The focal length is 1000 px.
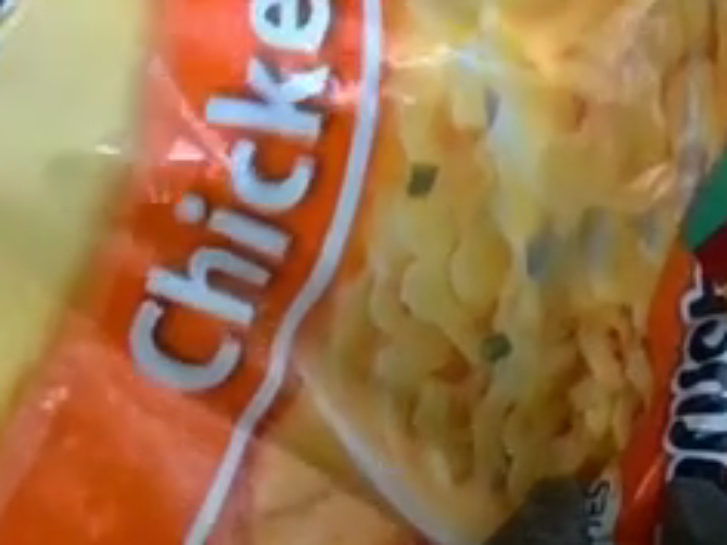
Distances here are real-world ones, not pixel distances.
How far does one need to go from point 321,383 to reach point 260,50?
0.03 metres

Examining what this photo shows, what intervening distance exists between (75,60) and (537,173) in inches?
1.60

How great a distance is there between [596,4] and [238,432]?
0.170ft

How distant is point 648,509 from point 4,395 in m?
0.06

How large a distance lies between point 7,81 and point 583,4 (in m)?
0.05

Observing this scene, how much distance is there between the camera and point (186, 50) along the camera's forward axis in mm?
90

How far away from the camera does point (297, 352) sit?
90 millimetres

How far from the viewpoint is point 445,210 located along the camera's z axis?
9.0 centimetres

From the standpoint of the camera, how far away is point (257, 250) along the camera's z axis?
8.9cm

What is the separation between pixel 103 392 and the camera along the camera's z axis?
88 millimetres

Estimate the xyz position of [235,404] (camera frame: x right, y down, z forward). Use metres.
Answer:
(-0.011, 0.012, 0.089)

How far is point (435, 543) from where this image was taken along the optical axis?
93 mm

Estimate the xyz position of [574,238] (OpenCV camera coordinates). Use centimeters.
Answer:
(2.0, -0.3, 9.4)

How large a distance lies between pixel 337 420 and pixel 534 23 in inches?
1.61

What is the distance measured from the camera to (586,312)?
96 mm

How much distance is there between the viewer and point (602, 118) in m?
0.09

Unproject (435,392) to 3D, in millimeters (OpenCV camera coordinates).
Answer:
(7, 11, 92)

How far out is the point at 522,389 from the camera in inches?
3.72
